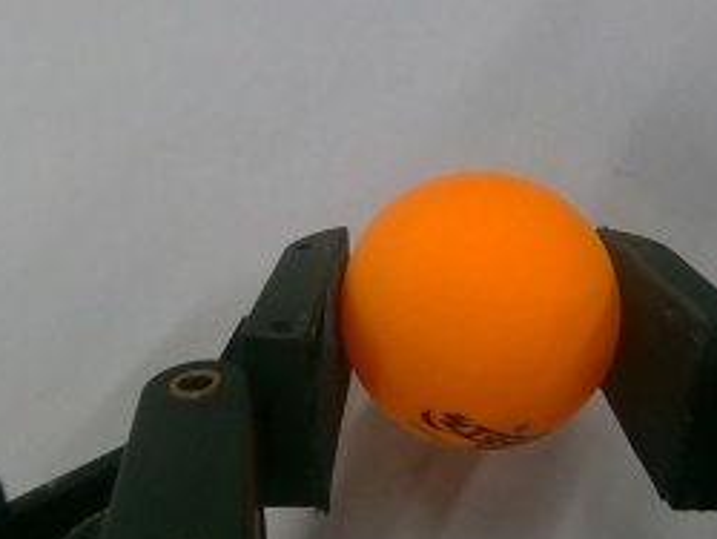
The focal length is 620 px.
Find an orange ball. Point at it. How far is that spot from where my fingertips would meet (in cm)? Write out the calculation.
Where the fingertips would meet: at (462, 283), depth: about 11.2 cm
Orange ball: at (480, 311), depth: about 6.7 cm
Forward = object depth - fingertip depth = 6.7 - 11.2 = -4.5 cm
Right of the fingertips: about -0.2 cm
Down from the fingertips: about 0.2 cm
Distance = sqrt(forward^2 + right^2 + down^2) = sqrt((-4.5)^2 + (-0.2)^2 + 0.2^2) = 4.5 cm
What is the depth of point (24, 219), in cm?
13.5
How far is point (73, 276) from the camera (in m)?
0.129
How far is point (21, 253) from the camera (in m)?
0.131
